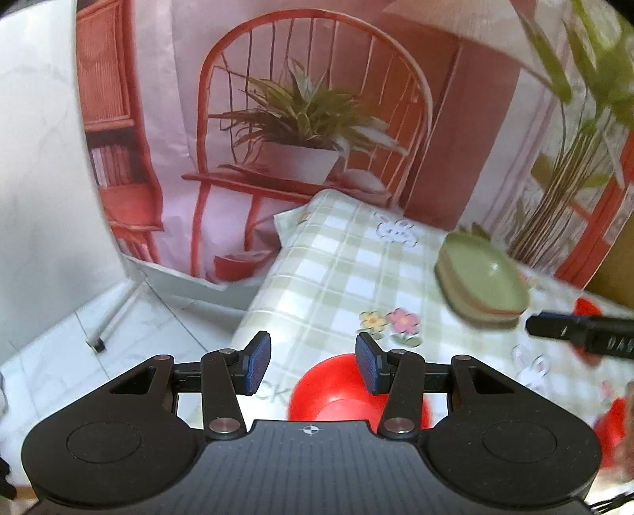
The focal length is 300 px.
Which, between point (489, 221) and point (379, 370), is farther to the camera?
point (489, 221)

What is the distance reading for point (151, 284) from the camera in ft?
3.007

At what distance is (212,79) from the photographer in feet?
1.315

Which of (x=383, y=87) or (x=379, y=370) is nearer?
(x=379, y=370)

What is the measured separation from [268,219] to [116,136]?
39.2 centimetres

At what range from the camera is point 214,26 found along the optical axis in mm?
329

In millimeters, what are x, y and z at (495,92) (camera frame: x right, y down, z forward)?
(282, -258, 330)

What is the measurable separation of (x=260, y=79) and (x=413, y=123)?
258 mm

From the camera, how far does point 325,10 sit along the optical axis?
30.4 cm

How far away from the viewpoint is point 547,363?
0.954 feet

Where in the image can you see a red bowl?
[337,392]

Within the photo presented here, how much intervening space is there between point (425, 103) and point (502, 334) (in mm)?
360

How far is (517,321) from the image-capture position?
0.346 m

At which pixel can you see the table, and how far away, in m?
(341, 254), 0.404 m

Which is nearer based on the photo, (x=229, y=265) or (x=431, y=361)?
(x=431, y=361)

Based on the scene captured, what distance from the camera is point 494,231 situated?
0.514 metres

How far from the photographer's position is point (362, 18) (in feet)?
1.000

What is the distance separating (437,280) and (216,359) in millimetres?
369

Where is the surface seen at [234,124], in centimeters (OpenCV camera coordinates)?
(-14.3, -24.0, 46.9)
